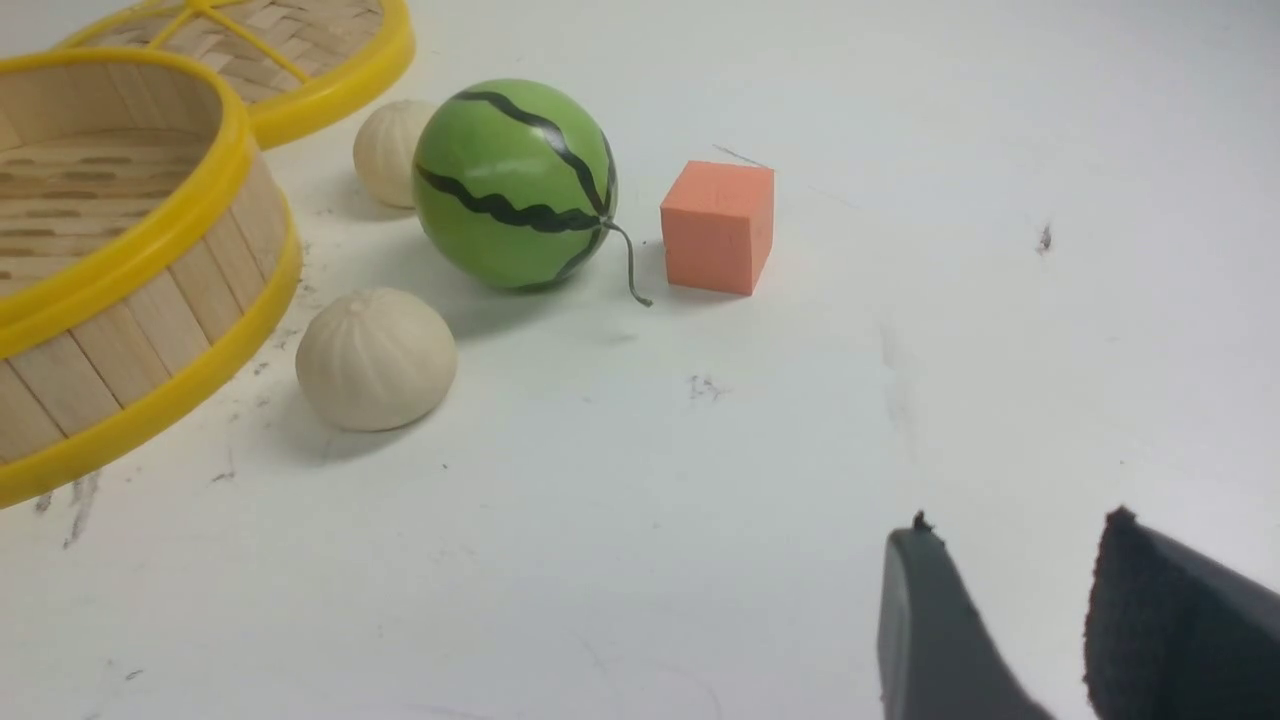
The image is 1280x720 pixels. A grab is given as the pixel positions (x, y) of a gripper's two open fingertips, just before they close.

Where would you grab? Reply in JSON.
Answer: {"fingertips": [[654, 238], [796, 258]]}

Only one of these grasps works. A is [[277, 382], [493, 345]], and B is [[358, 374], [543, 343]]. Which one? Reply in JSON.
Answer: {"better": "A", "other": "finger_hits_object"}

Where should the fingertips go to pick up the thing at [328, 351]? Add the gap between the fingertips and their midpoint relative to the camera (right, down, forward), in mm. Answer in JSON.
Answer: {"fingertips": [[272, 375], [498, 393]], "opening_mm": 86, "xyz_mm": [-96, 3, 315]}

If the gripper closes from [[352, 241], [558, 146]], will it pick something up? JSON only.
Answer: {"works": false, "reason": "finger_hits_object"}

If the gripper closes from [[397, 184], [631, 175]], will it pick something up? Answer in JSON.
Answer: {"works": true}

